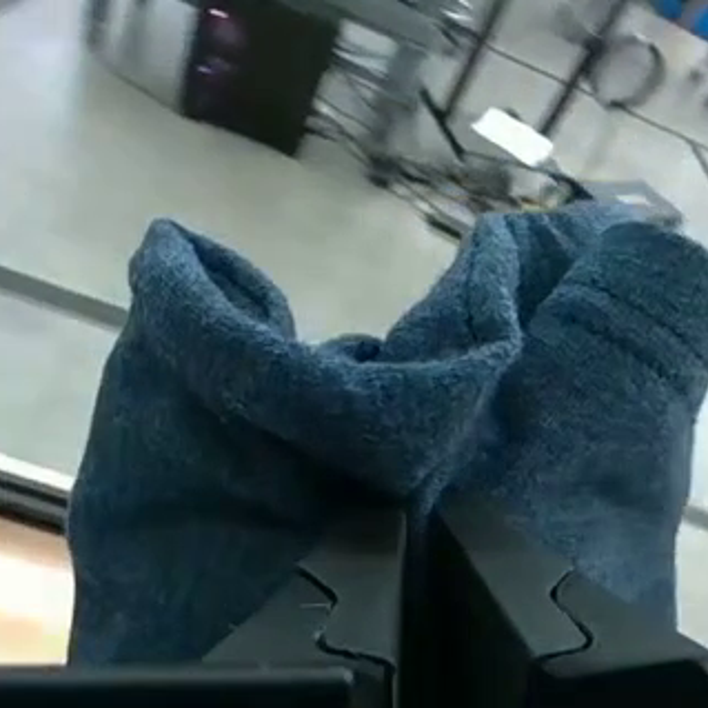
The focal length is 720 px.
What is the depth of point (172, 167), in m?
2.377
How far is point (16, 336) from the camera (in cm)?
165.2
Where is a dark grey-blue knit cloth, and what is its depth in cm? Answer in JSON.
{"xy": [407, 400], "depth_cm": 9.7}
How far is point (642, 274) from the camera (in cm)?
12.6
